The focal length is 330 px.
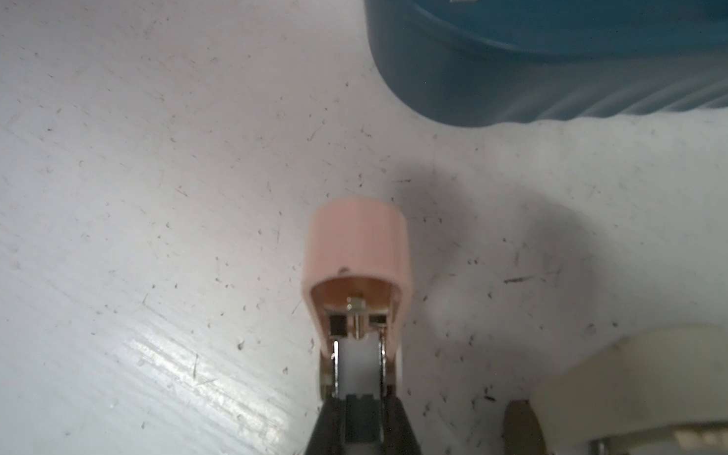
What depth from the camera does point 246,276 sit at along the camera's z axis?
0.129 metres

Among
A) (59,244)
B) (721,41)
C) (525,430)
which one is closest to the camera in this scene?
(721,41)

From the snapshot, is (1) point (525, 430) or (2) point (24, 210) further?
(2) point (24, 210)

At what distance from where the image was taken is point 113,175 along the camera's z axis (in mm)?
135

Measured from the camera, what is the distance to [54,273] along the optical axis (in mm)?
130

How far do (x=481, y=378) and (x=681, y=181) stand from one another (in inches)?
4.36

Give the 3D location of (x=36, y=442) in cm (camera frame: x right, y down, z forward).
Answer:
(-12.0, 7.4, 12.1)

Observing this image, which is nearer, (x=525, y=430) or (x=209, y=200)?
(x=525, y=430)

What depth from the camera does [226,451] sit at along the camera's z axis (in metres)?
0.121

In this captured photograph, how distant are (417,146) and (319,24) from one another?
68 millimetres

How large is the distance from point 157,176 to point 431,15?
0.395ft

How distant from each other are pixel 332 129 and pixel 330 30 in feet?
0.141

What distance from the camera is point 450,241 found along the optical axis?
0.131 meters

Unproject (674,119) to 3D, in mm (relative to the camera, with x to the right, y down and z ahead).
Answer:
(130, -43, 139)

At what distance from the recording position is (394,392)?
0.100 metres

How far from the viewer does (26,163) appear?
0.136m

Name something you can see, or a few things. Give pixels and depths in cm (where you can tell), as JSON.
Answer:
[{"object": "tray", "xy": [556, 63], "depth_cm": 7.4}, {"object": "cream stapler", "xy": [648, 395], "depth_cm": 6.3}, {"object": "small pink stapler", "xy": [359, 251]}]

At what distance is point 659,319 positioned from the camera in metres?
0.127
